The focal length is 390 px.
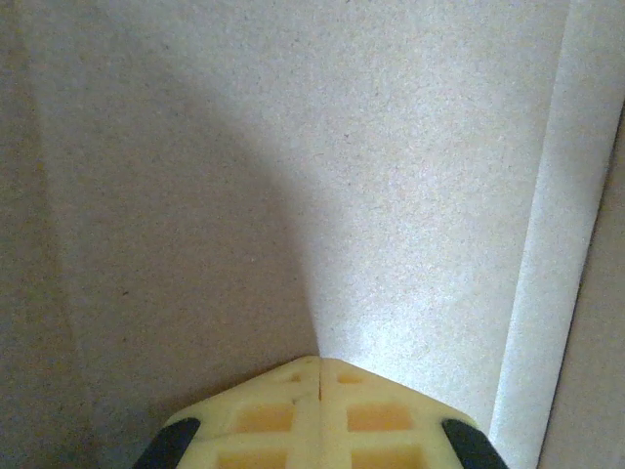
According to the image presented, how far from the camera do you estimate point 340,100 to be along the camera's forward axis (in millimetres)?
81

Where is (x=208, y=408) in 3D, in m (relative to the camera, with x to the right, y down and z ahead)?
(-0.018, 0.030, 0.068)

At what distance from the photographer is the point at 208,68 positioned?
2.51 inches

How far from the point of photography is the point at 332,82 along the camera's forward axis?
7.9 cm

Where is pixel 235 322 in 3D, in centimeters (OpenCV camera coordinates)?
(-1.5, 1.8, 7.9)

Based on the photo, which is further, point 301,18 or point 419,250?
point 419,250

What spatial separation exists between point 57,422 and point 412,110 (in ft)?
0.316

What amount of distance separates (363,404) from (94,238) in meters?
0.055

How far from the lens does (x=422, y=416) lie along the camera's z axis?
65mm

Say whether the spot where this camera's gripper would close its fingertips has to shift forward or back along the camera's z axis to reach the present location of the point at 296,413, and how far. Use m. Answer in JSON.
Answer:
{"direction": "back", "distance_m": 0.026}

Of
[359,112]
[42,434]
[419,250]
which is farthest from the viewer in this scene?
[419,250]

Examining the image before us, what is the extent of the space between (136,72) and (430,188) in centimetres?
7.7

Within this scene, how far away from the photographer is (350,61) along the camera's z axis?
8.0 cm

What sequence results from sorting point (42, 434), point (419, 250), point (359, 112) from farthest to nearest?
1. point (419, 250)
2. point (359, 112)
3. point (42, 434)

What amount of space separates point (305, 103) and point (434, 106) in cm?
4.0

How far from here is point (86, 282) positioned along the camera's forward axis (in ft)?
0.199

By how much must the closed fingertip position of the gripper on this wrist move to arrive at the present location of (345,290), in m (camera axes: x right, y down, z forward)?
(0.007, -0.021, 0.002)

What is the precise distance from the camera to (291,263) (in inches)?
3.30

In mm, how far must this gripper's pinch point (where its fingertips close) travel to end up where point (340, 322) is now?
14

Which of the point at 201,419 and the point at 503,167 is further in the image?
the point at 503,167

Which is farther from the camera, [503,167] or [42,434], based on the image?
[503,167]

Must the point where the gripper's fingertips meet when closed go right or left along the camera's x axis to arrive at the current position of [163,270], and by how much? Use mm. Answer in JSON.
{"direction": "left", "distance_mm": 27}

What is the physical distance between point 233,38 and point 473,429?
7.6 centimetres

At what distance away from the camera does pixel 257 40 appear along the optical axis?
0.222ft

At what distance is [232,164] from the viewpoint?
7.0 cm

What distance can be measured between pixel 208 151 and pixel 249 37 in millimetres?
21

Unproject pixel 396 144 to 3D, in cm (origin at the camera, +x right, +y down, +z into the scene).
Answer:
(2.1, -2.3, 9.4)
